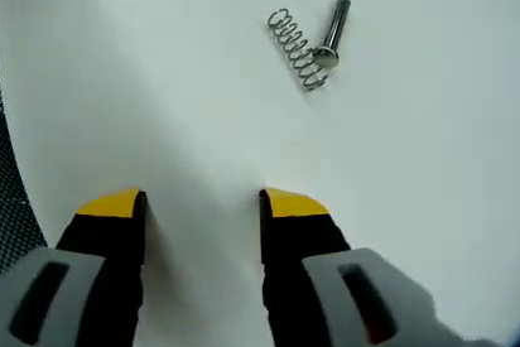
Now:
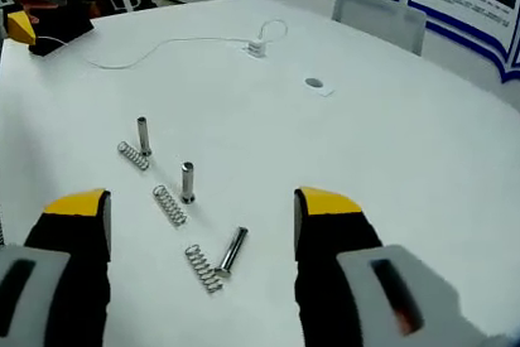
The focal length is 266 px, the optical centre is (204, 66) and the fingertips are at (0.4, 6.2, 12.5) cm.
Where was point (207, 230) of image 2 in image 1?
out of view
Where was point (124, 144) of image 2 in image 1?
out of view
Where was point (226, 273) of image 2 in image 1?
[332, 57]
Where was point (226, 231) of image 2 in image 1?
[320, 3]
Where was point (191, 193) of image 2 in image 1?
out of view
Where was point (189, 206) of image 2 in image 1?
out of view
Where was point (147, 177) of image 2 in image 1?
out of view
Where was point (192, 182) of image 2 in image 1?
out of view
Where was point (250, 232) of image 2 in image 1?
[352, 8]
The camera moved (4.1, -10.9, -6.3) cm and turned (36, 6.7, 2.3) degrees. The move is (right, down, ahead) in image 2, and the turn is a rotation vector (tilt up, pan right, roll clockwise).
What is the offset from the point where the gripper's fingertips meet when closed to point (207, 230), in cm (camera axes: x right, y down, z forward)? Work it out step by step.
Match in image 1: out of view, so can't triangulate
Depth by eye ≈ 24.3 cm
Right of the camera ≈ 0.4 cm
Down from the camera ≈ 17.2 cm
From the fingertips = (right, down, depth) − fingertips = (0.4, 17.2, 24.3) − (0.4, 6.2, 12.5) = (0.0, 11.0, 11.8) cm
Between the fingers? no
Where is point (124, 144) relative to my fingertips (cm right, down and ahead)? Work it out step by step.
Match in image 1: out of view, so can't triangulate
Depth by eye ≈ 33.9 cm
Right of the camera ≈ -10.8 cm
Down from the camera ≈ 10.5 cm
From the fingertips = (right, down, depth) − fingertips = (-10.8, 10.5, 33.9) − (0.4, 6.2, 12.5) = (-11.2, 4.3, 21.4) cm
Between the fingers? no
